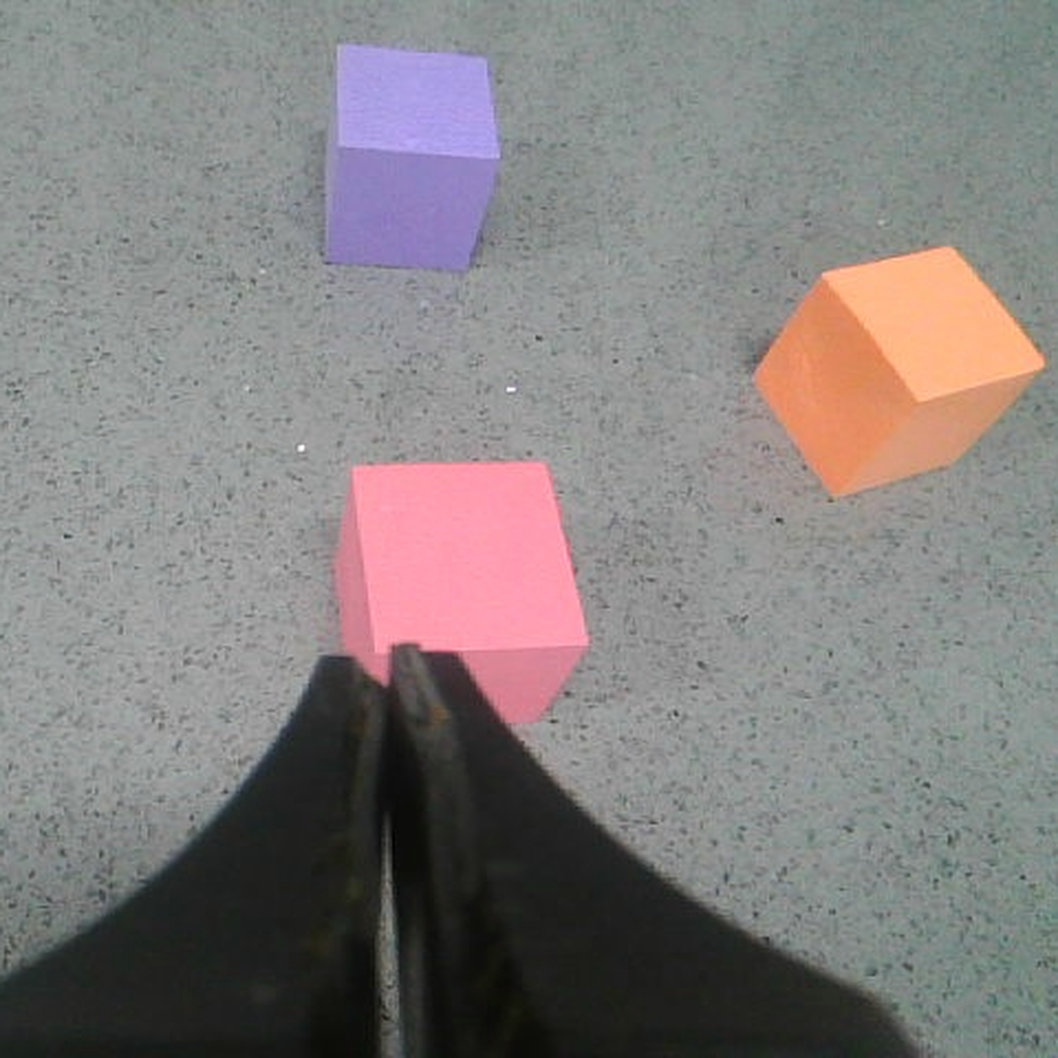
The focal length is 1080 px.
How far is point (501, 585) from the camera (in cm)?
30.1
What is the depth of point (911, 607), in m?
0.39
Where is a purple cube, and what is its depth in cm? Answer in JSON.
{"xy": [413, 137], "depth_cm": 40.3}
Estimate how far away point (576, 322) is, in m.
0.44
